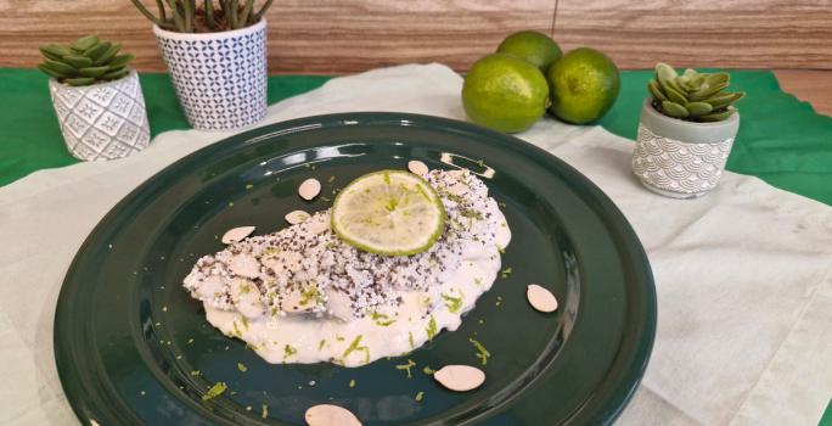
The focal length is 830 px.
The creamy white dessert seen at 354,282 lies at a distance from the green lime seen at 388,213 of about 1.5 inches.
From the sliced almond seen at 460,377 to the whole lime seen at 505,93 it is 8.5 inches.
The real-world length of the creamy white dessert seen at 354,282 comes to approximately 5.3 inches.
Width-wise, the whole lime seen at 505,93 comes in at 2.1 inches.
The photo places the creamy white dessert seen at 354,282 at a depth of 14.2 inches.
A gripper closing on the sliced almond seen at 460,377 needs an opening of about 0.4 inches.
